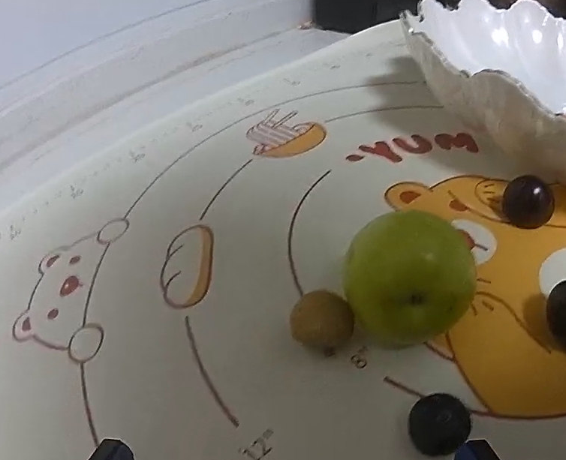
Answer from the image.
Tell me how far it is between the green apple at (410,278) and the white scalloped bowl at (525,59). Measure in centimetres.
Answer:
About 31.7 cm, straight-line.
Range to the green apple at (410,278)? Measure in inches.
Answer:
About 5.7 in.
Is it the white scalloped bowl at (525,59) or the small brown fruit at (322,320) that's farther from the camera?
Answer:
The white scalloped bowl is further away.
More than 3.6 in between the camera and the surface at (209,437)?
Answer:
Yes.
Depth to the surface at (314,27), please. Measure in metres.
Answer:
That's 0.527 m.
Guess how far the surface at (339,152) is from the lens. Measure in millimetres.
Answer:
Roughly 282 mm from the viewpoint.
